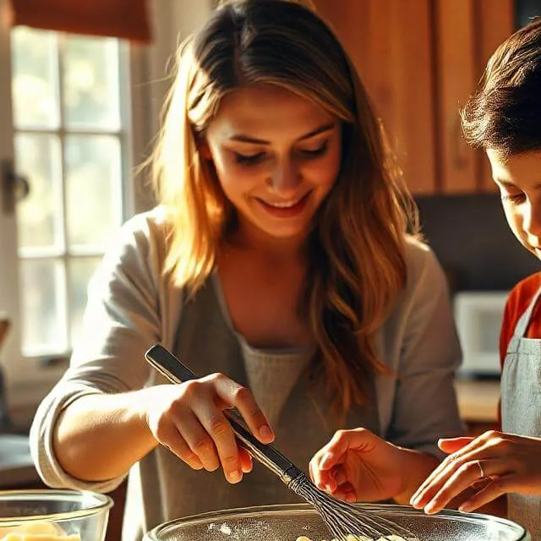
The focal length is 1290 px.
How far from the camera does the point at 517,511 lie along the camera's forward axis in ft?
4.58

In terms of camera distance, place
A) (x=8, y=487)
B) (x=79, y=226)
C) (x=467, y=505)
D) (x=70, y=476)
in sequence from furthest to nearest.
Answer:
(x=79, y=226) → (x=8, y=487) → (x=70, y=476) → (x=467, y=505)

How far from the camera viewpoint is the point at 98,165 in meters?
3.40

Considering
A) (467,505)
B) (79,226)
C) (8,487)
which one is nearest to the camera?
(467,505)

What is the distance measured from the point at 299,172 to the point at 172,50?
200 cm

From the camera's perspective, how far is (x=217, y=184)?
1.74 meters

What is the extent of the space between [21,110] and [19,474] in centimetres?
110

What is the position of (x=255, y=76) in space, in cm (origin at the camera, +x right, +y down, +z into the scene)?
(-2, -24, 159)

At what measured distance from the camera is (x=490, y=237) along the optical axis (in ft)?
11.8

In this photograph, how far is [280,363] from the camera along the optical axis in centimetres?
169

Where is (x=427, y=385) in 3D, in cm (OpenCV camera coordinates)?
(21, 15, 170)

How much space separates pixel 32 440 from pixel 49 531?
0.24 meters

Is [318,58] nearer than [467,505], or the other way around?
[467,505]

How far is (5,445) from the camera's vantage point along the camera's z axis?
266 cm

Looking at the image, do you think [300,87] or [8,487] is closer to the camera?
[300,87]

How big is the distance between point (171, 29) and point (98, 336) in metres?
2.06

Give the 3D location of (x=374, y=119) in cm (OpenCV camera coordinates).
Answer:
(14, -20, 169)

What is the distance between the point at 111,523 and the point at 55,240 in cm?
103

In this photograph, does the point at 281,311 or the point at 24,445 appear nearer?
the point at 281,311

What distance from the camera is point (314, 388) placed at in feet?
5.55

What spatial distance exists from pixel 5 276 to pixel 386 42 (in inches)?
45.4

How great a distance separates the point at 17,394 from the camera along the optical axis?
317cm

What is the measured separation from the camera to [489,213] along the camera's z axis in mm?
3610
